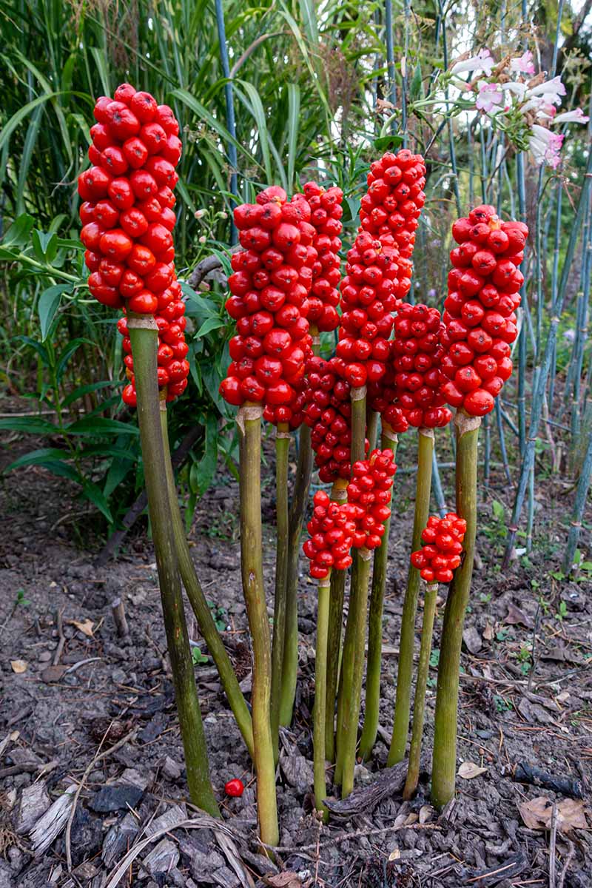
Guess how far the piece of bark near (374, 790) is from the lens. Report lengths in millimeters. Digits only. 476
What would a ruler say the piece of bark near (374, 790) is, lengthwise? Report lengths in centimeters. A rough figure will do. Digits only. 6
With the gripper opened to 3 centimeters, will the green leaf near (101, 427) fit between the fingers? Yes.
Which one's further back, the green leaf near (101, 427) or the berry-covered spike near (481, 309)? green leaf
